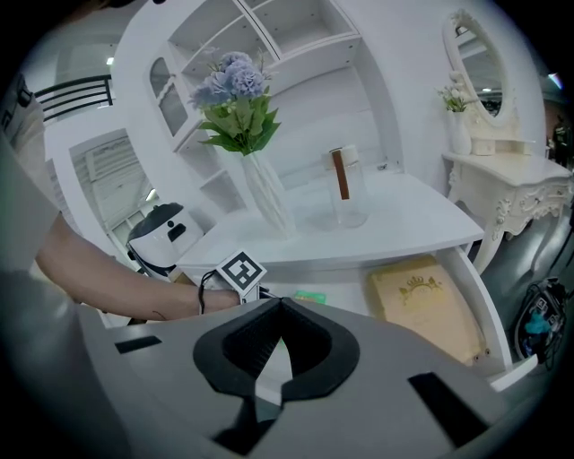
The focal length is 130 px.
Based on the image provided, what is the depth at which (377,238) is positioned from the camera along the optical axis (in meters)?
0.216

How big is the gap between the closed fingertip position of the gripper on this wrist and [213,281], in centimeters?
16.6

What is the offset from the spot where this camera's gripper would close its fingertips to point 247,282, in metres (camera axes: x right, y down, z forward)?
(-0.050, 0.029, 0.093)

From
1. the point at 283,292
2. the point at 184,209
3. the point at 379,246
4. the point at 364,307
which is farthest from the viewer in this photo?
the point at 184,209

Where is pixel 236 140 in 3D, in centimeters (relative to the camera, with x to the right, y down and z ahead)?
(-9.1, -16.8, 21.9)

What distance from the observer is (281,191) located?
279 mm

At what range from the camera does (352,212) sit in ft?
0.795

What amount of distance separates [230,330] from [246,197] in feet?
2.151

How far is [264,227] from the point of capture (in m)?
0.458

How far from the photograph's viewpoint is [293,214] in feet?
1.468

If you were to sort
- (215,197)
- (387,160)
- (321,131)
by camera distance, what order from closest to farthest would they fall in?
(387,160)
(321,131)
(215,197)

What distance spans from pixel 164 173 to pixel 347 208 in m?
1.595

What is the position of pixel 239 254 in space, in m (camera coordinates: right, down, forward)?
(-0.076, 0.041, 0.222)

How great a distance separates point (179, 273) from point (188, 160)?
66.9 centimetres

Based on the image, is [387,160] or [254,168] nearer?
[254,168]

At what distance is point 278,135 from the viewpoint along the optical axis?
0.643m

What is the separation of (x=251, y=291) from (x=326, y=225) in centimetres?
22.2

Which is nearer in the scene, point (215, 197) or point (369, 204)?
point (369, 204)

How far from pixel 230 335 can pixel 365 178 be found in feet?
1.899

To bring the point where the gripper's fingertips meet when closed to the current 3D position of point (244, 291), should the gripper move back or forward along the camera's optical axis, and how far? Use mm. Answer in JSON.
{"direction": "forward", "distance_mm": 82}

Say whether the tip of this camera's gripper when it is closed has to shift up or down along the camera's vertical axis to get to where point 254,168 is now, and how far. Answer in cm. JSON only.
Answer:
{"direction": "up", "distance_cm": 17.3}

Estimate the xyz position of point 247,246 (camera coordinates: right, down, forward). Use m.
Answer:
(-0.109, 0.047, 0.391)

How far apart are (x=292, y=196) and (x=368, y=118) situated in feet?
1.753

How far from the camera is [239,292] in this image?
18.4 centimetres

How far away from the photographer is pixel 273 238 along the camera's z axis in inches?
14.49

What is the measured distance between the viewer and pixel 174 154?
59.5 cm

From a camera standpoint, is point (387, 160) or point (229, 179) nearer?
point (387, 160)
